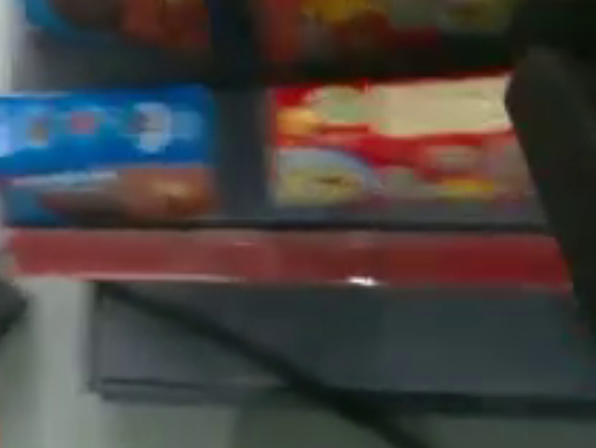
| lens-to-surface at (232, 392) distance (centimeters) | 99.2 |
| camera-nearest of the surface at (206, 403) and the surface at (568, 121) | surface at (568, 121) |
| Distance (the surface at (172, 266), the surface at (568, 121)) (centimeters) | 52.1 |
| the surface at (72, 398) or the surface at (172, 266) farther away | surface at (72, 398) |
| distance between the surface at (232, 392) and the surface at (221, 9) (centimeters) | 48.9 |
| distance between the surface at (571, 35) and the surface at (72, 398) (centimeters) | 65.6 |
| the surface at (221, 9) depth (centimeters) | 61.6 |
